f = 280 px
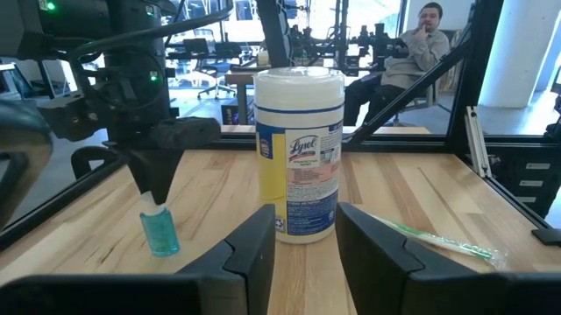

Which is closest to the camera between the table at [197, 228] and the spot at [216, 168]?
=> The table at [197, 228] is closer to the camera.
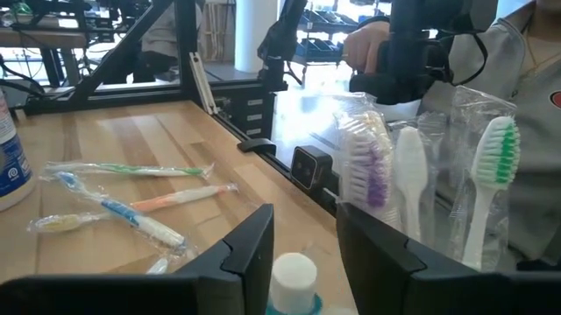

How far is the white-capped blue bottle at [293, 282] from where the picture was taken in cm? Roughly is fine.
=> Close to 14 cm.
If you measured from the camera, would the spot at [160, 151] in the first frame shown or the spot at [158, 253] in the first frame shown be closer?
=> The nearer one is the spot at [160, 151] in the first frame shown.
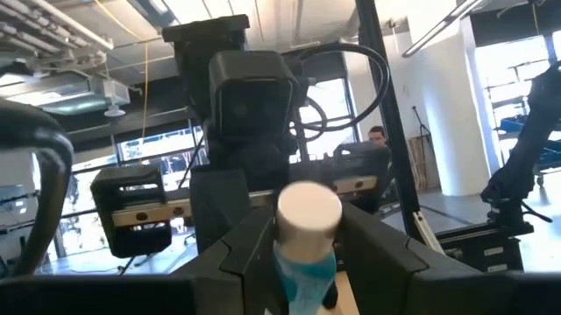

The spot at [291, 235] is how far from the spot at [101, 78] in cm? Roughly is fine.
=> Around 501 cm.
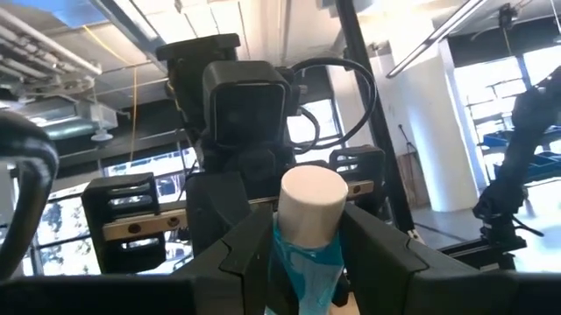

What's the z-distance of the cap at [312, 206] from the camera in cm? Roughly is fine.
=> I'd estimate 9 cm.
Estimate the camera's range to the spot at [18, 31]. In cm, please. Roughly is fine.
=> It's 277 cm away.
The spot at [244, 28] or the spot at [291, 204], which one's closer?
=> Should be the spot at [291, 204].
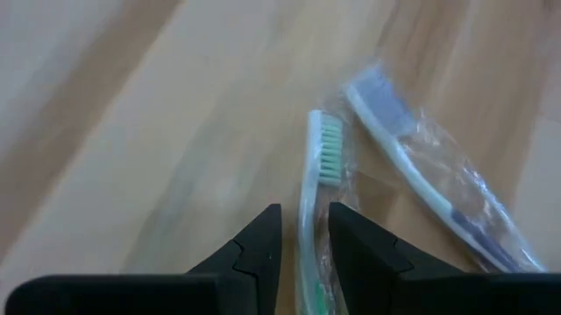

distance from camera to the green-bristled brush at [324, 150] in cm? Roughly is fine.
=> About 12 cm.
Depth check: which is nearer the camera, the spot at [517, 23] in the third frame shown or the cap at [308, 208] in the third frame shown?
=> That would be the cap at [308, 208] in the third frame shown.
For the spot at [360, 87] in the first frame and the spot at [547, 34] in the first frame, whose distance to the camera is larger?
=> The spot at [547, 34] in the first frame is further.
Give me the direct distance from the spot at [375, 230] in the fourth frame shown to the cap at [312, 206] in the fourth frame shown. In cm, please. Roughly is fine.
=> ~2 cm
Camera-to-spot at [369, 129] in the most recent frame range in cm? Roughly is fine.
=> Roughly 12 cm from the viewpoint.
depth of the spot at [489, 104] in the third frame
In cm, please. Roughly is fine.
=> About 399 cm.
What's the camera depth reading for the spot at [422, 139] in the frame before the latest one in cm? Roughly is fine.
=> The depth is 417 cm.
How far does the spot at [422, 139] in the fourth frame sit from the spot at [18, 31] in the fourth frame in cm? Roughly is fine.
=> It's about 496 cm.
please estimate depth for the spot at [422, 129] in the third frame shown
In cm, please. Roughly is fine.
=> 458 cm from the camera.
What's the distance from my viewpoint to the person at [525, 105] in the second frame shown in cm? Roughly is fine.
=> About 54 cm from the camera.
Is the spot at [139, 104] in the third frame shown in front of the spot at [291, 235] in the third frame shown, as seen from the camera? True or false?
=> False.
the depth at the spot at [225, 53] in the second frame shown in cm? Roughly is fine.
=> 492 cm, roughly.
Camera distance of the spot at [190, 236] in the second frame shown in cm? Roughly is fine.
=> It's about 28 cm away.
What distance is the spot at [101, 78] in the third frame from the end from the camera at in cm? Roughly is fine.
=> Close to 415 cm.
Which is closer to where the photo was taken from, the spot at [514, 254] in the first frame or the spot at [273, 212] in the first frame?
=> The spot at [273, 212] in the first frame, I think.
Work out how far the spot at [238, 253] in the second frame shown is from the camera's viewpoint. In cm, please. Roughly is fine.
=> I'd estimate 7 cm.
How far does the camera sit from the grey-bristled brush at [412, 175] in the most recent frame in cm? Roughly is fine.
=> It's roughly 11 cm from the lens.
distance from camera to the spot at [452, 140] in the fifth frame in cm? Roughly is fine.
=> The spot at [452, 140] in the fifth frame sits about 12 cm away.
